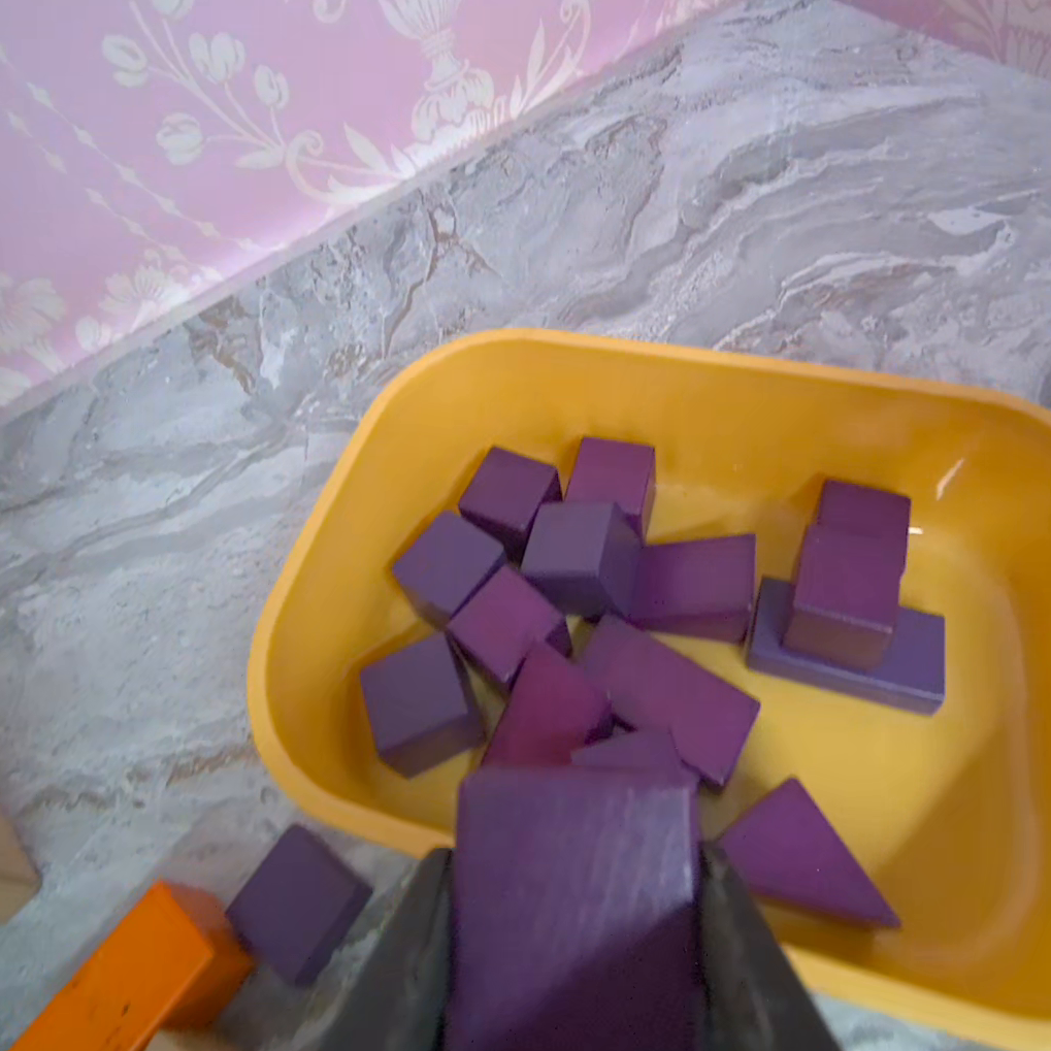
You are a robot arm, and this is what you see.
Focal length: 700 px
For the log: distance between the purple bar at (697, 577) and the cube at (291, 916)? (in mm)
160 mm
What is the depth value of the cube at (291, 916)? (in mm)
207 mm
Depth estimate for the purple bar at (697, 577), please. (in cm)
24.3 cm
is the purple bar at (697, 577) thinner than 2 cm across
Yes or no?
no
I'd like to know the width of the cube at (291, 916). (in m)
0.034 m
